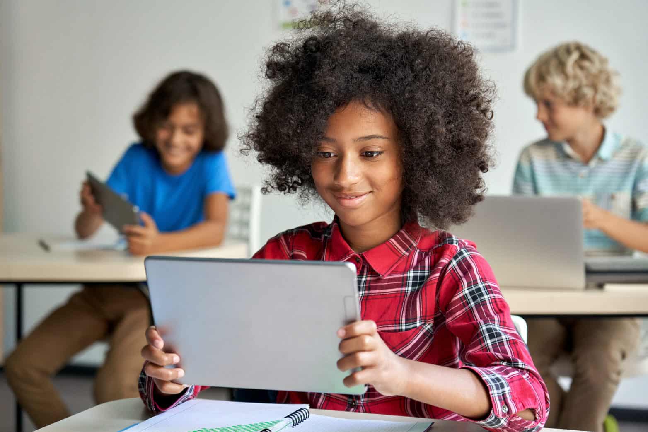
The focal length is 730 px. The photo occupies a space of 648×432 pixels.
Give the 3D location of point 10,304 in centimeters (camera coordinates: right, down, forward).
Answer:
(-173, 49, 400)

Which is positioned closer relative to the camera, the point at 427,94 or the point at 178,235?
the point at 427,94

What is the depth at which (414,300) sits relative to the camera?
41.1 inches

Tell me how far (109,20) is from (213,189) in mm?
1550

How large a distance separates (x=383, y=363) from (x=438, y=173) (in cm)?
41

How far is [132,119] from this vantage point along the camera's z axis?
2850mm

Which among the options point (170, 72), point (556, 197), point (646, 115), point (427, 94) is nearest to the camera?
point (427, 94)

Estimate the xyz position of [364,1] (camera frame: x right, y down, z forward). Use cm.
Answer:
(15, -81, 273)

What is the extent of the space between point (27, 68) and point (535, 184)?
2.78 metres

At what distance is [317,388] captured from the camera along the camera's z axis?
0.83 meters

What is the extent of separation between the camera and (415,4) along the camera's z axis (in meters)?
3.32

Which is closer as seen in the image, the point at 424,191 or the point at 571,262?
the point at 424,191

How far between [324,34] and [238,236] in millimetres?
2042

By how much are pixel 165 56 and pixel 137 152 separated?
1.01 meters

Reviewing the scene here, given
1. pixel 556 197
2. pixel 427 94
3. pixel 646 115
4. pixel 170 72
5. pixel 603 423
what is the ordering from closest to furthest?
pixel 427 94
pixel 556 197
pixel 603 423
pixel 646 115
pixel 170 72

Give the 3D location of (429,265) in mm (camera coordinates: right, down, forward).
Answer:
(154, 72, 1058)

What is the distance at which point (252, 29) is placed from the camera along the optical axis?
3533mm

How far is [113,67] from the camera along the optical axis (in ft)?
12.3

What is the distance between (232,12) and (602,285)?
2.36 metres

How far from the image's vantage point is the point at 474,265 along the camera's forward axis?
102 cm

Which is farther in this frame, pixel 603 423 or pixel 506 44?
pixel 506 44

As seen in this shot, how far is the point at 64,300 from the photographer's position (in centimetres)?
393

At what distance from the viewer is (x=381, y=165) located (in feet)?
3.51
